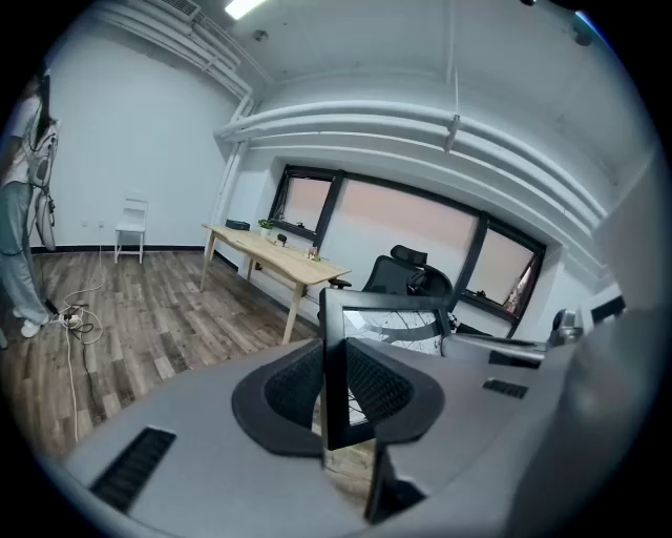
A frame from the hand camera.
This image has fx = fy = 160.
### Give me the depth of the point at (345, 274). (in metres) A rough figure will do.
About 1.9 m.

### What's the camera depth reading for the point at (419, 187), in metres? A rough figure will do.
About 1.5 m.

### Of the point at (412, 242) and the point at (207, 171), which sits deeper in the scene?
The point at (207, 171).

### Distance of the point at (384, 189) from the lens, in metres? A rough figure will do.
About 1.7 m.

